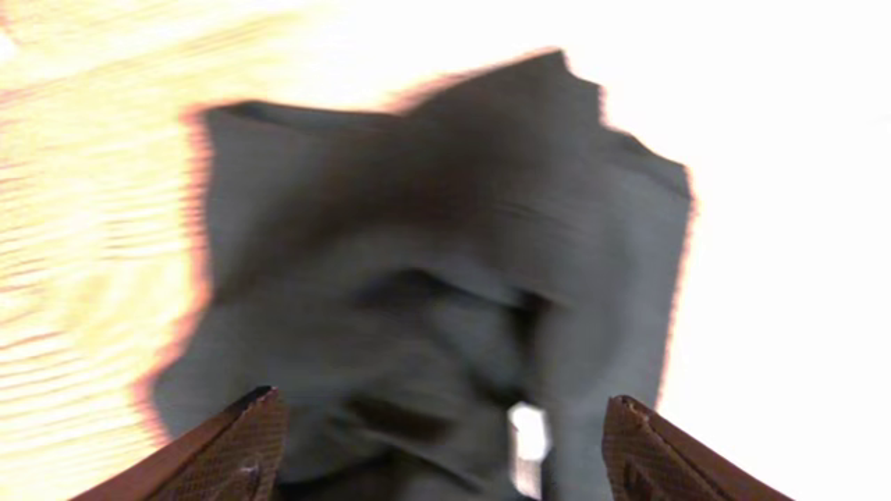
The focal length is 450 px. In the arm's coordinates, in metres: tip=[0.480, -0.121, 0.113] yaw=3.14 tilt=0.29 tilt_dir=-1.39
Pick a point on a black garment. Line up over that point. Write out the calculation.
Black garment: pixel (447, 238)
Where the gripper would land: (458, 282)
Gap right in the image ≈ -0.005 m
Gap up in the image ≈ 0.020 m
Image right, in the arm's axes = (cos(yaw), sin(yaw)) = (cos(3.14), sin(3.14)) = (-1.000, 0.002)
Image up, in the arm's axes = (-sin(yaw), cos(yaw)) = (-0.002, -1.000)
Move = gap right × image right + gap up × image up = -0.005 × (-1.000, 0.002) + 0.020 × (-0.002, -1.000) = (0.005, -0.020) m
Target = tip + move = (0.480, -0.121) + (0.005, -0.020) = (0.485, -0.141) m
Length of the move = √(0.005² + (-0.020)²) = 0.021 m
Lined up before moving (within 0.02 m)? 0.021 ≥ 0.02, so no
